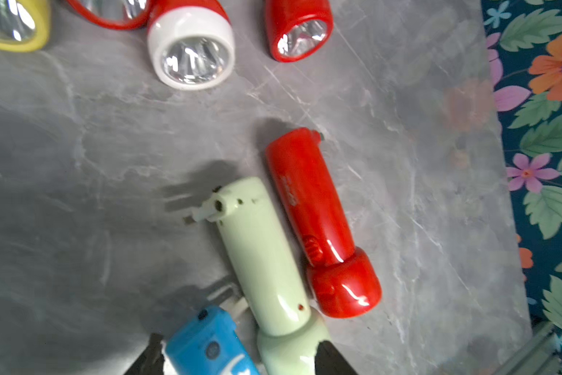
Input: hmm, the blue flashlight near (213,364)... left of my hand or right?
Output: left
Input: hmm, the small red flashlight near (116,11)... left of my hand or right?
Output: left
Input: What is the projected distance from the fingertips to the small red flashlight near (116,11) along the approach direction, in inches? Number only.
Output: 4
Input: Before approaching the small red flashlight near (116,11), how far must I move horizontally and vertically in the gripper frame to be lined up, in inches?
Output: 3 to the left; 5 up
